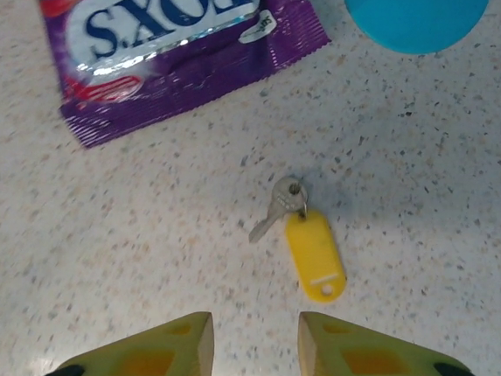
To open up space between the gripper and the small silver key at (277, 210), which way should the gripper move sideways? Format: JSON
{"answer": "left"}
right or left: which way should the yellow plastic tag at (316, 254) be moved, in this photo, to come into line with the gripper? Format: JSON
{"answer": "left"}
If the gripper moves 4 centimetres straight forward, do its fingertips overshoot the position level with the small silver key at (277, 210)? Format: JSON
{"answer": false}
